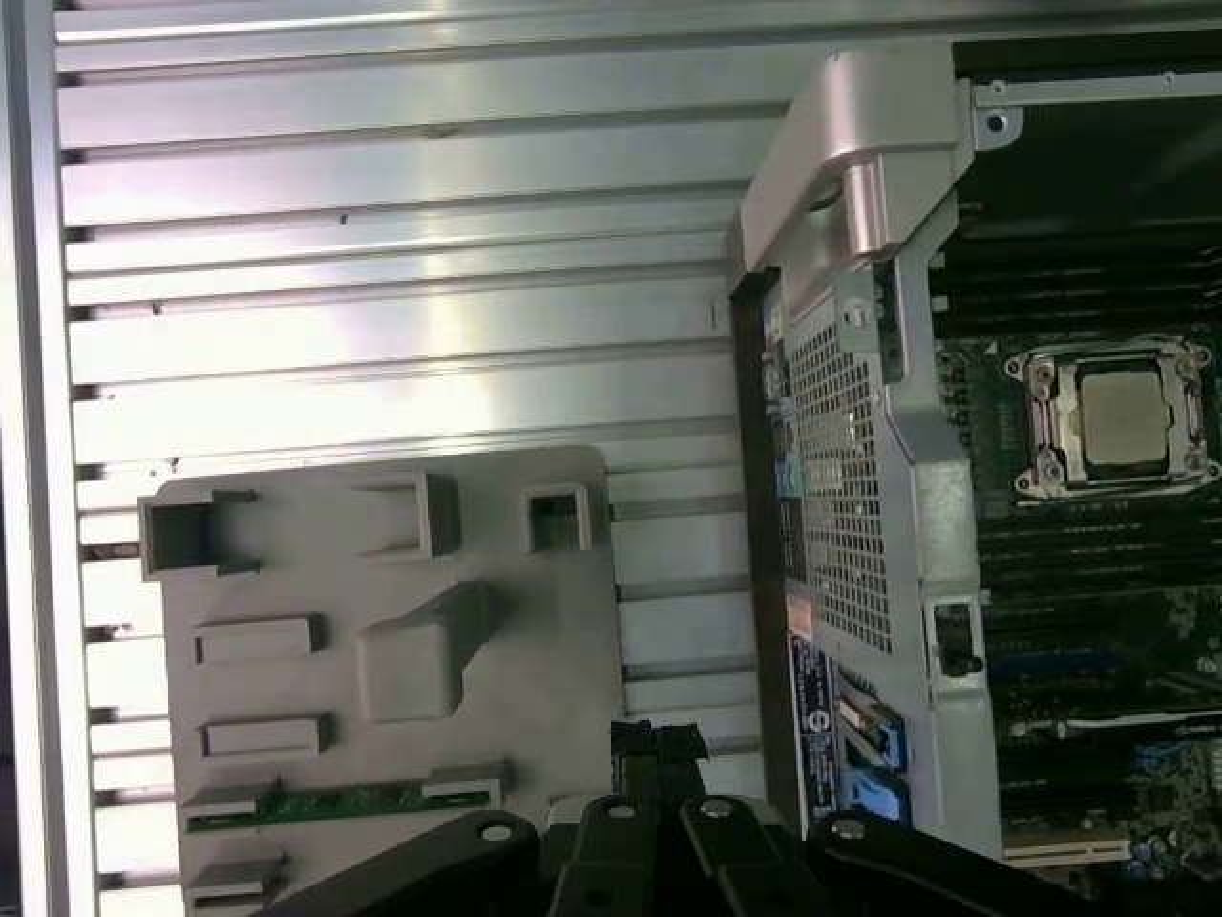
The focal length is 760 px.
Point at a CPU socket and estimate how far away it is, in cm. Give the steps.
Location: (1117, 409)
Edges: (1032, 426), (1204, 412)
Size in pixels = √((1204 − 1032)² + (426 − 412)²) = 173 px
Physical size ≈ 8.4 cm
Distance = focal length × physical size / size in pixels = 760 × 8.4 / 173 = 36.9 cm
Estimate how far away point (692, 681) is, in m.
0.37
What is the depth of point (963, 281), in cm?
35.8
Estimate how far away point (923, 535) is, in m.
0.20
